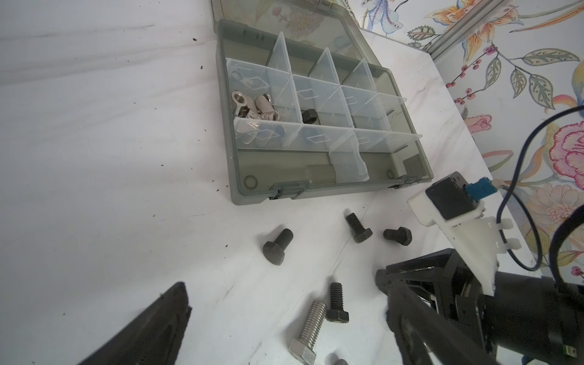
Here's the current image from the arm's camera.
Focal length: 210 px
Q: A graduated filter darkens the photo progressively toward its top edge. Which of the black screw near (362, 233) or the silver screw near (303, 344) gets darkened more?
A: The black screw
Q: In a Cartesian frame with y pointing up over the image, would subtracting the y of the silver screw near (303, 344) from the y of the black screw near (362, 233) give a negative or positive number?
A: Positive
